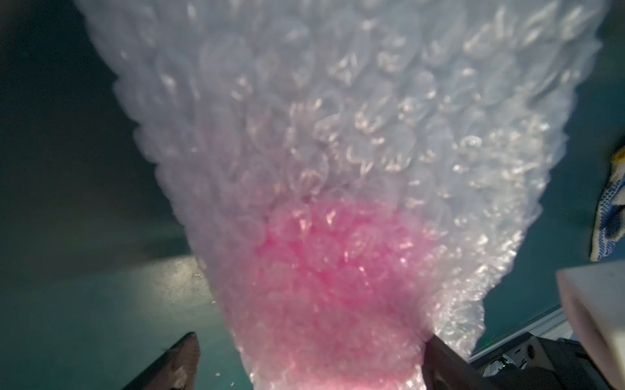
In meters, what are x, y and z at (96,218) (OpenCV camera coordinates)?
(-0.100, 0.009, 0.102)

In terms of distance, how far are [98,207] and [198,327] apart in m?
0.087

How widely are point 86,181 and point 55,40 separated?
0.167ft

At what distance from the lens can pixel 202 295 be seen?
0.134 meters

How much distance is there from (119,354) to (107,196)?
3.59 inches

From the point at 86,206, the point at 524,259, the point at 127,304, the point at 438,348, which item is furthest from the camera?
the point at 524,259

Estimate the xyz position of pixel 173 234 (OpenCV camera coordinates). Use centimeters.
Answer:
(-7.3, 1.8, 11.7)

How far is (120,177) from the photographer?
0.329 feet

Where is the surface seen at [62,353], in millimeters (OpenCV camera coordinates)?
(-131, 77, 115)

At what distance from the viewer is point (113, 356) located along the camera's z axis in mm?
125

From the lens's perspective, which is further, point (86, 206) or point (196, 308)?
point (196, 308)

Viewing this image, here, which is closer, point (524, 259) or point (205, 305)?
point (205, 305)

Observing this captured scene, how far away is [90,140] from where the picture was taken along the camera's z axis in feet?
0.303

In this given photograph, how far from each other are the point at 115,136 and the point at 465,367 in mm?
158

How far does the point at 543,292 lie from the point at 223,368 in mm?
480

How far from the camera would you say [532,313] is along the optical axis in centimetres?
36.3

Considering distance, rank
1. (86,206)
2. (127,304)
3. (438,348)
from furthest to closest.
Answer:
1. (127,304)
2. (86,206)
3. (438,348)

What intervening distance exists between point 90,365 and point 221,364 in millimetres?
73

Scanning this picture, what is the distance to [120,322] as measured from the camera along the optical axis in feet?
0.397

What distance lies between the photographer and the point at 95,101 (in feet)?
0.293

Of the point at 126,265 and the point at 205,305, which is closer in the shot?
the point at 126,265

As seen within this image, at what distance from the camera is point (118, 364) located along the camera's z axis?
12.8 cm

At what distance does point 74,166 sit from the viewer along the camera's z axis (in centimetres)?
9.3
